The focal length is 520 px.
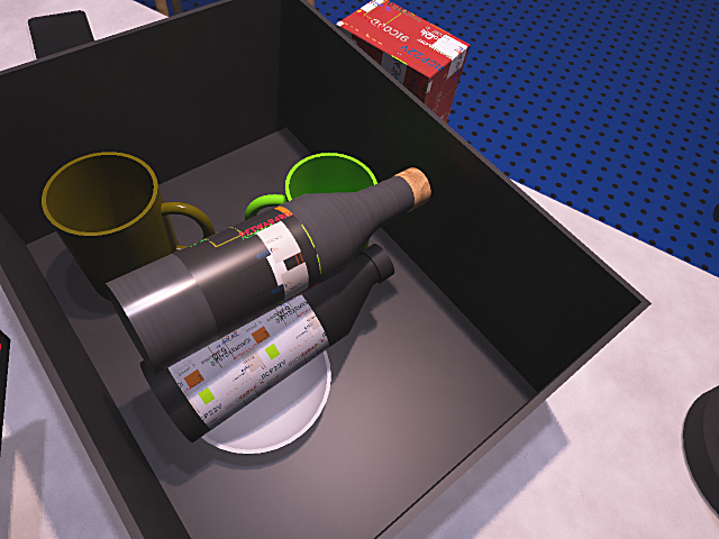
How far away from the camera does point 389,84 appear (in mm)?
412

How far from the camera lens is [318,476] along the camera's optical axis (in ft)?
1.33

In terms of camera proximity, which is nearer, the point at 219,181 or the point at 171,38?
the point at 171,38

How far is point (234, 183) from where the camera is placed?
1.813 feet

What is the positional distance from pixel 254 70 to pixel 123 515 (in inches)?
16.34

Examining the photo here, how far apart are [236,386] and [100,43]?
0.28 meters

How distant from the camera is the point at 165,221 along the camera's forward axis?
1.415 ft

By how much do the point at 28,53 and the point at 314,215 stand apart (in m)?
0.53

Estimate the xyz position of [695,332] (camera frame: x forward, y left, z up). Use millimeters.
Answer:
(512, -329, -62)

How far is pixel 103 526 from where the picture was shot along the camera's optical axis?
14.87 inches

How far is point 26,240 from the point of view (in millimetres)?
487

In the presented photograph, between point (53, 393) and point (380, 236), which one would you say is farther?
point (380, 236)

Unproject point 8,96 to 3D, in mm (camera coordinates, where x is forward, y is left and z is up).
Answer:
(384, 258, 127)

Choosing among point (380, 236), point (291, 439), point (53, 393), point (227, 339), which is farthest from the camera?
point (380, 236)

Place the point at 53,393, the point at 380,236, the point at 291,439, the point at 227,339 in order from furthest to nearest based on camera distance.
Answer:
1. the point at 380,236
2. the point at 53,393
3. the point at 291,439
4. the point at 227,339

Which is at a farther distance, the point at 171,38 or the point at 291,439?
the point at 171,38

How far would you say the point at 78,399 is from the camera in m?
0.28

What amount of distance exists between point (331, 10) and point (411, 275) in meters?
1.66

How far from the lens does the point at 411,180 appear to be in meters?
0.39

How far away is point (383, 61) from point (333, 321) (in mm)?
224

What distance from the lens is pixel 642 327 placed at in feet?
1.67

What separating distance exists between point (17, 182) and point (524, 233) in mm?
412

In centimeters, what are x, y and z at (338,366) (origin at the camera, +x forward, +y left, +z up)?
(45.6, 1.8, -8.5)
